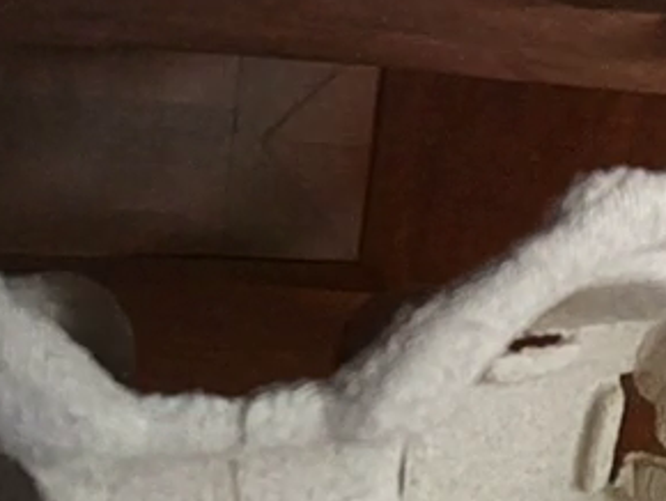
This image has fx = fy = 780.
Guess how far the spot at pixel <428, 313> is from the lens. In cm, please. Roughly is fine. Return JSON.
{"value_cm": 5}

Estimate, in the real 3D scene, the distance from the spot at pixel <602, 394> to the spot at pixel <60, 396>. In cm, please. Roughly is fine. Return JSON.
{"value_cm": 8}

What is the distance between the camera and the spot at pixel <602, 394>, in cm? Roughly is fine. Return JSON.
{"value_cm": 11}

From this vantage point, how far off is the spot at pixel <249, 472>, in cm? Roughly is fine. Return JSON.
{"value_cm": 5}

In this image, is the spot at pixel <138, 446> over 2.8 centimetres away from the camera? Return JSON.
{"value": true}

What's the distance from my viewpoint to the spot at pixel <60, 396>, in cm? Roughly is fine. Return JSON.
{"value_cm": 5}

